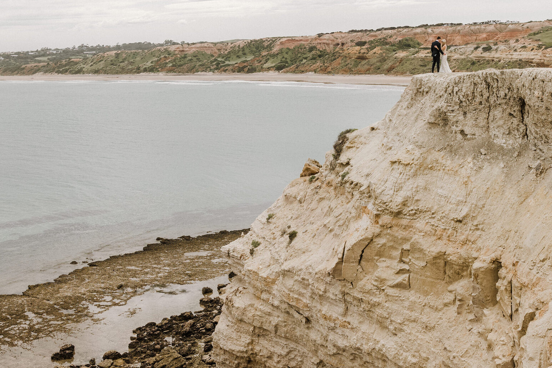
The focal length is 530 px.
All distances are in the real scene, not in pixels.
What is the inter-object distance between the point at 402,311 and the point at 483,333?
5.76 ft

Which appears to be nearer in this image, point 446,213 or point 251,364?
point 446,213

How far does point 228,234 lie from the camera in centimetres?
3384

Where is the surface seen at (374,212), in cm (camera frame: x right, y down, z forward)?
(215, 62, 1132)

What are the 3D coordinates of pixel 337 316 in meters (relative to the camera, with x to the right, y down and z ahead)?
(1.41, 3.03, 11.83)

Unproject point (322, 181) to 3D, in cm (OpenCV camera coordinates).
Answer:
(130, -5, 1466)

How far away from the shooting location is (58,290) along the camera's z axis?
26.3 metres

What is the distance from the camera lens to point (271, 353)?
45.0ft

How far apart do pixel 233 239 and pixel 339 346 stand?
2182 centimetres

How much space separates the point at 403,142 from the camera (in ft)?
39.8

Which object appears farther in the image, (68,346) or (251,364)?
(68,346)

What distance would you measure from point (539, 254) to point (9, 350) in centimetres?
1985

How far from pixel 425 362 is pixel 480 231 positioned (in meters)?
2.82

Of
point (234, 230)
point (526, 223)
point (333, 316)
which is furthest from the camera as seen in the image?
point (234, 230)

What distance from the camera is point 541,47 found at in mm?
56119

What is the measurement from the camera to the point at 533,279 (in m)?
8.48

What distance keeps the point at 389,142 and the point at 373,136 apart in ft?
4.60

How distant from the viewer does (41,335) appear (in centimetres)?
2182

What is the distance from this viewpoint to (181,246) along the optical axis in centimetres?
3214

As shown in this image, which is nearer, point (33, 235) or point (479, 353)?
point (479, 353)

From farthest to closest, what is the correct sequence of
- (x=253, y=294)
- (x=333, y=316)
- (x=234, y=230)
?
(x=234, y=230), (x=253, y=294), (x=333, y=316)

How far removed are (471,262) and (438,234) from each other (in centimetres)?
90

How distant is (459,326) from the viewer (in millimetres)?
9921
